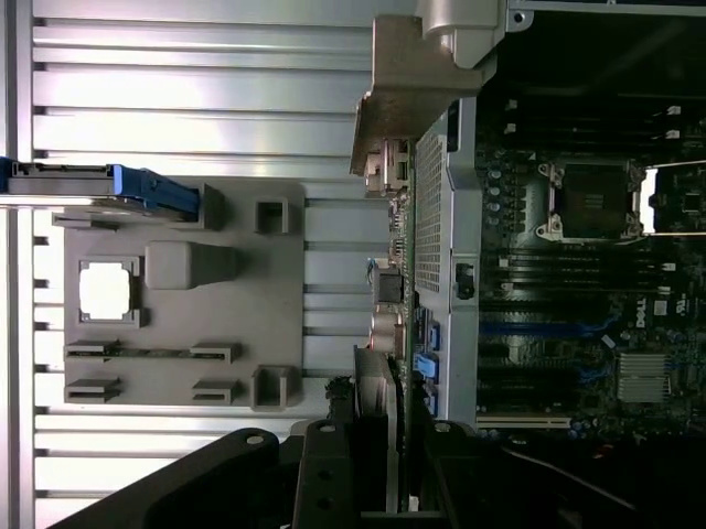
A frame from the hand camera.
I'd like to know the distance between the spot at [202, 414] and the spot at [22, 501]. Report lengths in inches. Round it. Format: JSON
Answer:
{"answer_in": 8}
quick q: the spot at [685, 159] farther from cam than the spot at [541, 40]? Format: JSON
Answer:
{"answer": true}
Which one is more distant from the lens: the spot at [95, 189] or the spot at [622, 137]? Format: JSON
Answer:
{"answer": "spot at [622, 137]"}
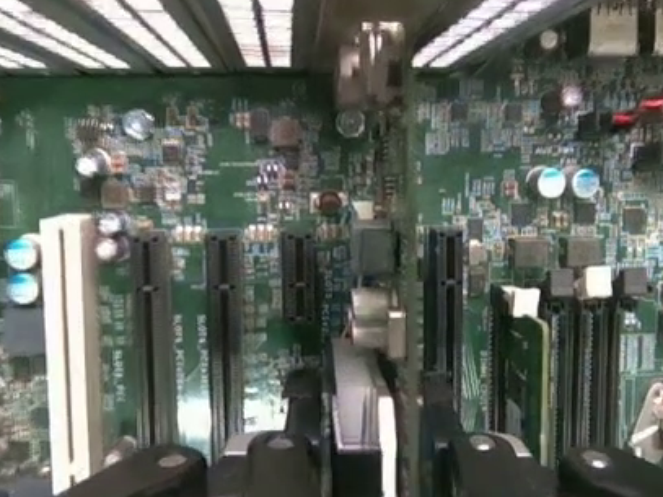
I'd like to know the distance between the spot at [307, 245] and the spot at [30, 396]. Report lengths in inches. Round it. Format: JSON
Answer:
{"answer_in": 3}
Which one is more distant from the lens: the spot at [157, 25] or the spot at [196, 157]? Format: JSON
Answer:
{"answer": "spot at [196, 157]"}
